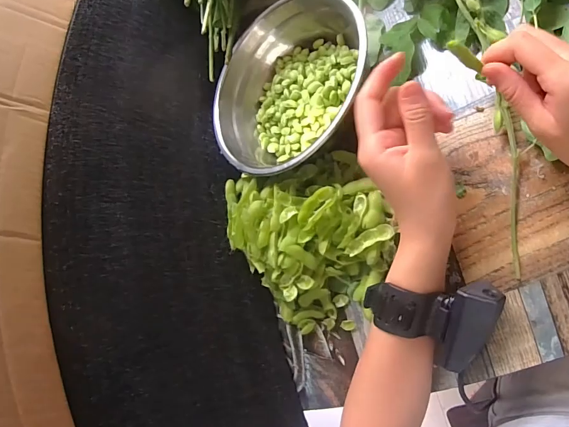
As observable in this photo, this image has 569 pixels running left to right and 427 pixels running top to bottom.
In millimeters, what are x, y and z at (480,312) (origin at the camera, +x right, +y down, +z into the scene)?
(128, 70, 231)

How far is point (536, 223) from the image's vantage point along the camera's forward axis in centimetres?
24.9

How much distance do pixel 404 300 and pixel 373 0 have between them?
32.0 centimetres

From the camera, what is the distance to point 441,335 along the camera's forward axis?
0.26m

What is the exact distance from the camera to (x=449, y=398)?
934mm

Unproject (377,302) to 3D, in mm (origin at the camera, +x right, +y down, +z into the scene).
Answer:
(64, 64, 268)

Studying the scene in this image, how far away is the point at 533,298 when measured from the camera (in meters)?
0.25

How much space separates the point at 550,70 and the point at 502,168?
0.398 ft

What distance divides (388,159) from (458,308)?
0.11 meters

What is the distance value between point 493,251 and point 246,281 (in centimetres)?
24.1

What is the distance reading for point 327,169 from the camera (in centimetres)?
36.8

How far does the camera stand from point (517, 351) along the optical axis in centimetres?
24.9

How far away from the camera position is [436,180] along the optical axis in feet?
0.75

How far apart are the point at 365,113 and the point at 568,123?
0.13 metres

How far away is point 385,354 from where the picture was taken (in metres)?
0.27

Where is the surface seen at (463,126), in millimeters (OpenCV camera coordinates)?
(149, -74, 297)

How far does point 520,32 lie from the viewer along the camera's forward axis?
0.17 m
